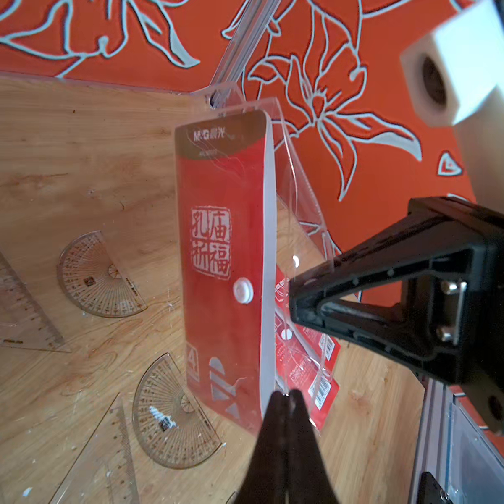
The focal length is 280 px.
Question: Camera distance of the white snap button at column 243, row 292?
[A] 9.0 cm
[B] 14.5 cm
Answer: B

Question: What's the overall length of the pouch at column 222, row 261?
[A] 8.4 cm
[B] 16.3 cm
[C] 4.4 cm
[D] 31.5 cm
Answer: B

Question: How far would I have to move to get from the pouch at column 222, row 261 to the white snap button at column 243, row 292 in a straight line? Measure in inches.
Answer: 0.8 in

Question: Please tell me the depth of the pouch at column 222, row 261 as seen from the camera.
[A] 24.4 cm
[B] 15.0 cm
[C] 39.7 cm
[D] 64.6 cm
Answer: B

